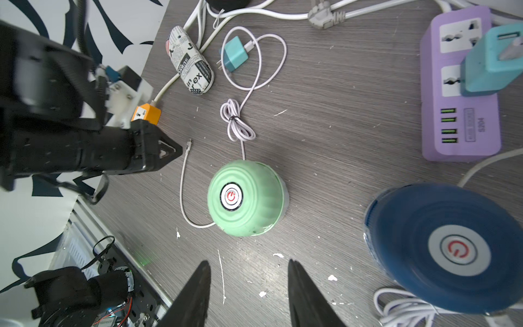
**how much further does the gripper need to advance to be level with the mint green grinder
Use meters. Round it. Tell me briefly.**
Approximately 0.10 m.

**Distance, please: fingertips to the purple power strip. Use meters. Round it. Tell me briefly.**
Something like 0.26 m.

